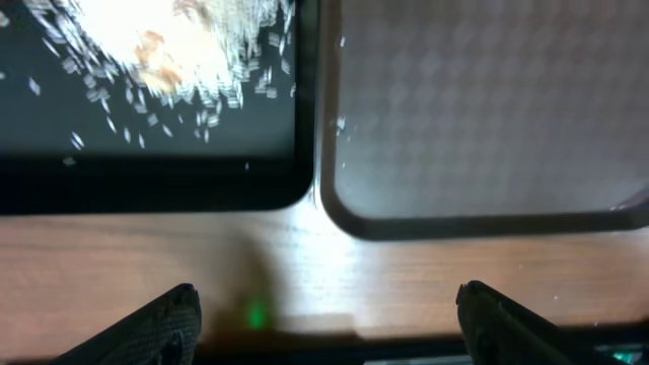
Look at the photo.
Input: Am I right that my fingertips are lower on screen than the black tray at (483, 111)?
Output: yes
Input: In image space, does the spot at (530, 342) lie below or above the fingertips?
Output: below
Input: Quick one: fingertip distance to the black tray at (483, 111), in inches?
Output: 7.2 in
